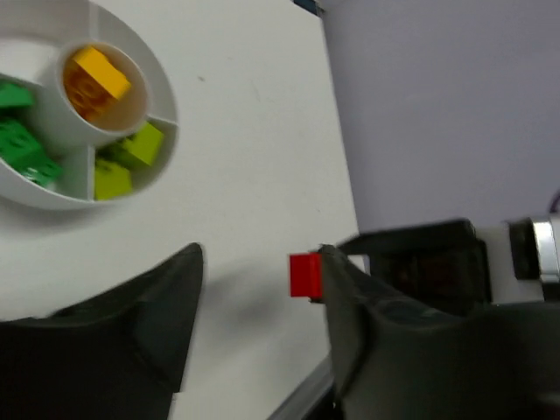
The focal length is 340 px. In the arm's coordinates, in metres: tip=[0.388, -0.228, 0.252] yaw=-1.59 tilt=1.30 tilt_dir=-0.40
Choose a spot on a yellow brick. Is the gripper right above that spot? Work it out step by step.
Yellow brick: pixel (88, 59)
Going straight down, the gripper lands at: (45, 269)
Gap right in the picture: about -0.035 m (measured in the arm's xy plane; from this camera angle, the point appears right of the landing spot)
Gap up in the picture: about 0.130 m
Picture right, in the arm's axes = (cos(yaw), sin(yaw)) = (cos(-1.59), sin(-1.59)) = (-0.019, -1.000)
Picture up, in the arm's axes = (-sin(yaw), cos(yaw)) = (1.000, -0.019)
Move = gap right * picture right + gap up * picture up = -0.035 * (-0.019, -1.000) + 0.130 * (1.000, -0.019) = (0.131, 0.033) m
Goal = tip + move = (0.388, -0.228) + (0.131, 0.033) = (0.519, -0.195) m
Distance to move = sqrt(0.131^2 + 0.033^2) = 0.135 m
Lined up (within 0.02 m)? 0.135 >= 0.02, so no
